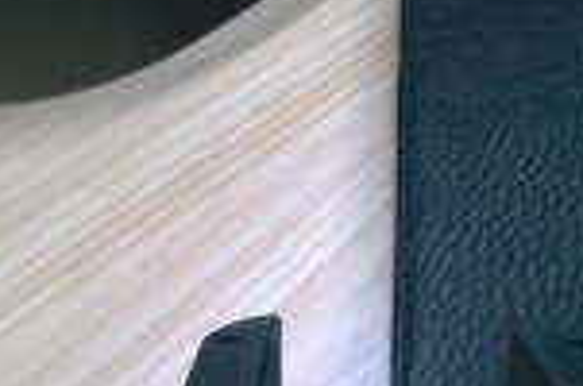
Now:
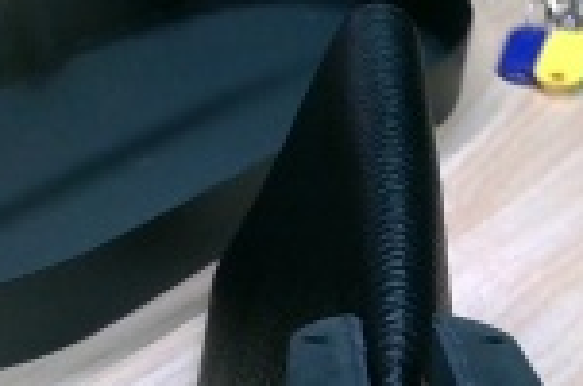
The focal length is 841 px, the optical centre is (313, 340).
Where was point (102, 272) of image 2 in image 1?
out of view
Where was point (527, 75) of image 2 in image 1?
out of view
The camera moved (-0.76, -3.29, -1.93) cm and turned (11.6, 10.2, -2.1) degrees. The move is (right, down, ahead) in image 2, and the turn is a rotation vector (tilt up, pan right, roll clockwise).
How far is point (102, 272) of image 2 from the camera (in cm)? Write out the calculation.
Match in image 1: out of view, so can't triangulate
Depth ≈ 23.2 cm
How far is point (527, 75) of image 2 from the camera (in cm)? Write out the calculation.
Match in image 1: out of view, so can't triangulate
Depth ≈ 35.6 cm
